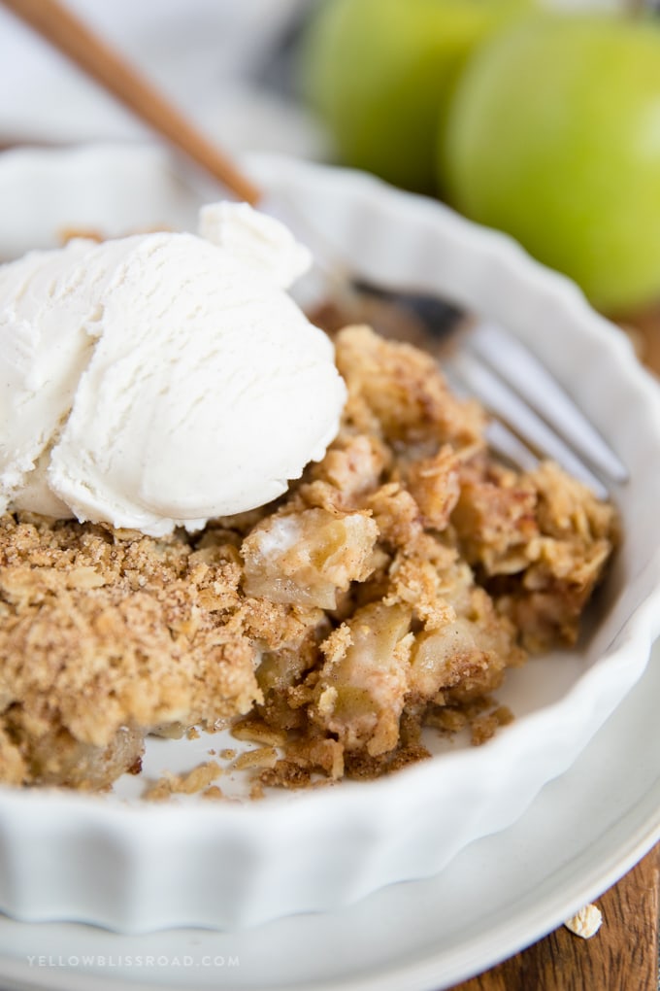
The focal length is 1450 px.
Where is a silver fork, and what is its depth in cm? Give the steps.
Location: (512, 393)
Edges: (356, 283), (611, 485)
Size in pixels = sqrt((611 - 356)**2 + (485 - 283)**2) = 325 px
Actual size ~ 6.0 cm
Depth = focal length * actual size / size in pixels = 1450 * 6.0 / 325 = 26.8 cm
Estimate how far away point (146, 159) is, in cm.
29.4
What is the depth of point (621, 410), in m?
0.255
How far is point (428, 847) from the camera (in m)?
0.196
